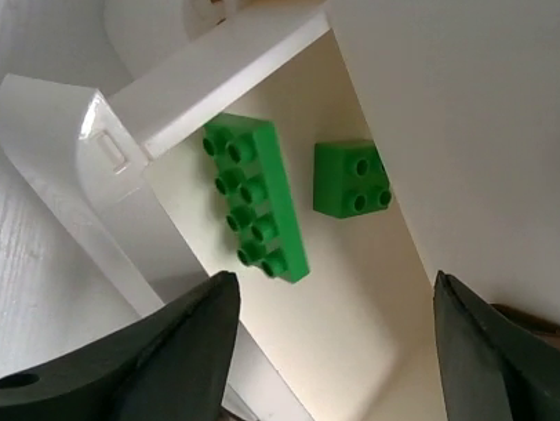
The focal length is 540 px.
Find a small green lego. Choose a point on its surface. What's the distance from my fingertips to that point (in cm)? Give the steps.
Where the fingertips would meet: at (334, 283), depth: about 14.9 cm
Small green lego: at (242, 145), depth: about 19.7 cm
Forward = object depth - fingertip depth = 19.7 - 14.9 = 4.8 cm
Right of the fingertips: about -3.6 cm
Down from the fingertips: about -4.5 cm
Straight-line distance = sqrt(forward^2 + right^2 + down^2) = sqrt(4.8^2 + (-3.6)^2 + (-4.5)^2) = 7.5 cm
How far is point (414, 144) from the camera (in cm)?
16.5
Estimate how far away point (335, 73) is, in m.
0.233
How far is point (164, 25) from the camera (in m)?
0.211
